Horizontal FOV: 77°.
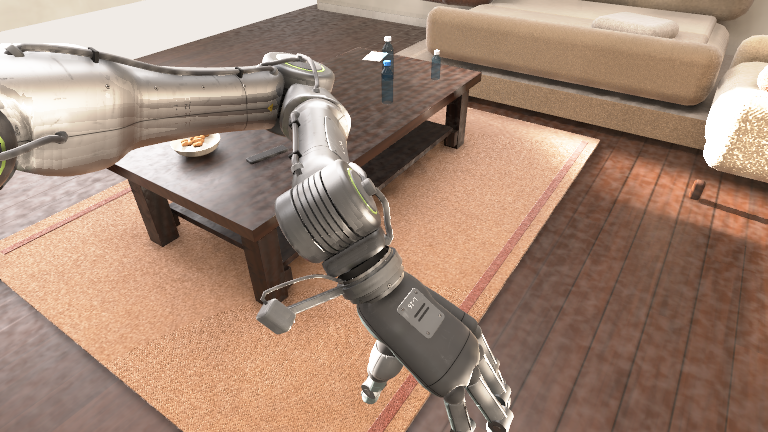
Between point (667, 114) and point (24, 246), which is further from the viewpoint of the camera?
point (667, 114)

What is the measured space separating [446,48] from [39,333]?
2.805 m

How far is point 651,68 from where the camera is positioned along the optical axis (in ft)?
8.798

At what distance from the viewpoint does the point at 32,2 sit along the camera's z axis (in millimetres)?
5166

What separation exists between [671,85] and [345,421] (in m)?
2.498

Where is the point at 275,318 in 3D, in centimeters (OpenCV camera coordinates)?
(-8.6, 8.2, 38.2)

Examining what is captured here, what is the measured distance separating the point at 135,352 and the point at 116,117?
4.833 feet

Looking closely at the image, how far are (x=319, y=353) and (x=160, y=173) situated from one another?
893 millimetres

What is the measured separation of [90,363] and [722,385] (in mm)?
2111

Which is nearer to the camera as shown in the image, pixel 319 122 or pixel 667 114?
pixel 319 122

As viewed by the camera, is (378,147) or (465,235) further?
(465,235)

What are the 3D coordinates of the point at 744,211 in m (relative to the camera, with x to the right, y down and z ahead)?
(1.753, -0.022, 2.333)

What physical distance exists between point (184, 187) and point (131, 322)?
54.4 cm

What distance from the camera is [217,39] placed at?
4.731 m

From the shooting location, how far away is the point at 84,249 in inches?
83.10

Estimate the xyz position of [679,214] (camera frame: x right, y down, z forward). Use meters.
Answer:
(1.427, -0.007, 2.318)

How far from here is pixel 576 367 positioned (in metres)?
1.619

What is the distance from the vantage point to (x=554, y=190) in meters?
2.455

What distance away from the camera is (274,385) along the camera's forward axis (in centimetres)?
155.0

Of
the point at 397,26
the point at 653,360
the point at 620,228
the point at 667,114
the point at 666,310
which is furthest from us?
the point at 397,26

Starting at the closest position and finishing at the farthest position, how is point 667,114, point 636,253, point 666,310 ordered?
1. point 666,310
2. point 636,253
3. point 667,114

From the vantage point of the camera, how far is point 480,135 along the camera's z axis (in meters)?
2.966

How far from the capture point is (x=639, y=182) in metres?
2.552
